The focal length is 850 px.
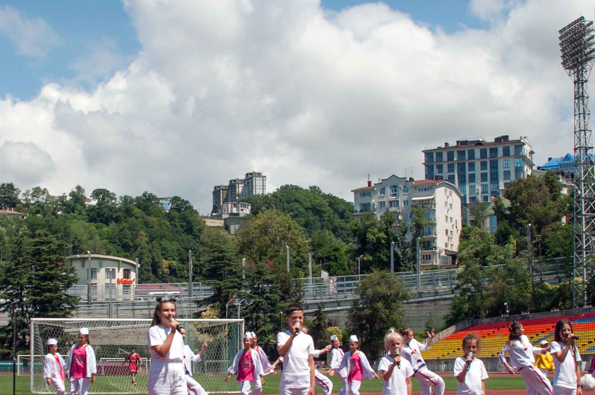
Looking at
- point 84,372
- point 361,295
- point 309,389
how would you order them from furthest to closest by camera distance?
point 361,295, point 84,372, point 309,389

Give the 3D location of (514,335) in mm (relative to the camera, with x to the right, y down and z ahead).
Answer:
(3641, 2353, 14555)

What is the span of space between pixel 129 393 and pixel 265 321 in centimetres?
4193

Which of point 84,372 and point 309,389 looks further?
point 84,372

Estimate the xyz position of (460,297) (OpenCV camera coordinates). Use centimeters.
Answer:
(1365, 862, 7281)

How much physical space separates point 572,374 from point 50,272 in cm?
6133

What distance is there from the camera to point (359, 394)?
21.4 metres

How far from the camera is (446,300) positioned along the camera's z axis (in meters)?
78.1

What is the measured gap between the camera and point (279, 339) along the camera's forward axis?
1004cm

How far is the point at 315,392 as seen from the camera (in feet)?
67.7

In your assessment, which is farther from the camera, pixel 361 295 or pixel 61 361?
pixel 361 295

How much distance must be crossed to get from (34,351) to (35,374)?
1742 mm

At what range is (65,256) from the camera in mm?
75079

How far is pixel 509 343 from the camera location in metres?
15.4

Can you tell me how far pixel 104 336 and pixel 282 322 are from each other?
39674 millimetres

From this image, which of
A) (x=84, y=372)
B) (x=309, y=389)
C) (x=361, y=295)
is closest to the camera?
(x=309, y=389)

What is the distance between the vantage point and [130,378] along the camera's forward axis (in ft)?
103

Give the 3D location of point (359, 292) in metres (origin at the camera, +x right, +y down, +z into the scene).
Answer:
(5.01, 7.87, 70.15)

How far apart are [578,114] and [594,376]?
143 feet

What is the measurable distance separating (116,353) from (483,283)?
44527mm

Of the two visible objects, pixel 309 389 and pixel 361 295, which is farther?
pixel 361 295

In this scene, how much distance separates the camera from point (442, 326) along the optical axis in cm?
7552

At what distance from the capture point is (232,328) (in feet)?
108
